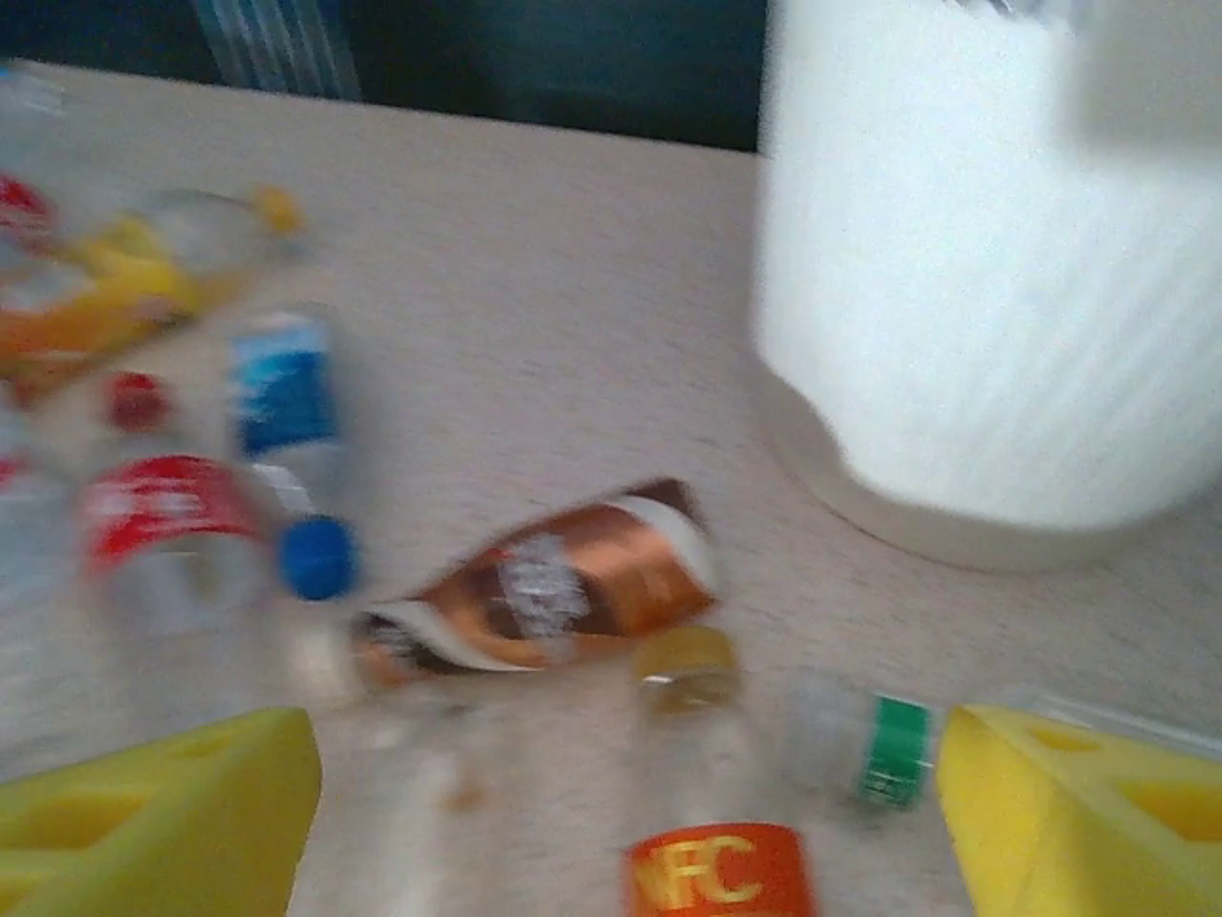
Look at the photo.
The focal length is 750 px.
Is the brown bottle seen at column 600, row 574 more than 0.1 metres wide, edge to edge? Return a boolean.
false
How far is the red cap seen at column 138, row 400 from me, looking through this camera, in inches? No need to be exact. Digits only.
14
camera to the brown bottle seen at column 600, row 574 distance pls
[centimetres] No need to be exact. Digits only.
27
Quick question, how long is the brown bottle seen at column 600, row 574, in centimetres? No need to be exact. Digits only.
15
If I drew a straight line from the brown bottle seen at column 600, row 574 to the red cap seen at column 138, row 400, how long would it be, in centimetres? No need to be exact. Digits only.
25
